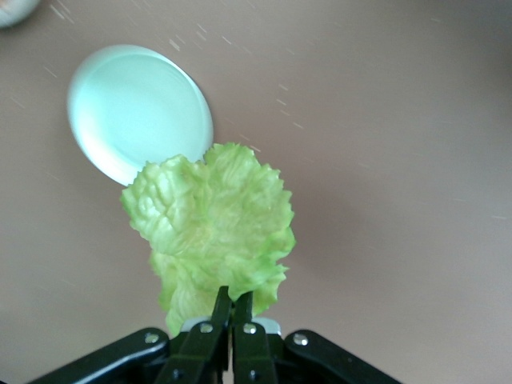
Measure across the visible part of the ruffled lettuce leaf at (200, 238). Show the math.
Actual size: about 8.2 cm
Opposite edges: (151, 253), (292, 213)
Size in the image = sqrt((292 - 151)^2 + (253 - 213)^2) = 147 px
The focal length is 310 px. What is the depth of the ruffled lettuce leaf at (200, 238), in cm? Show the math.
Depth = focal length * actual size / size in the image = 310 * 8.2 / 147 = 17.3 cm
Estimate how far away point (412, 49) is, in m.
0.40
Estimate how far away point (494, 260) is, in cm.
51.0
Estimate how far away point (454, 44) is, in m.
0.40
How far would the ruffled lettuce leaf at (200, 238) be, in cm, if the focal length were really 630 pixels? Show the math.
Depth = focal length * actual size / size in the image = 630 * 8.2 / 147 = 35.1 cm
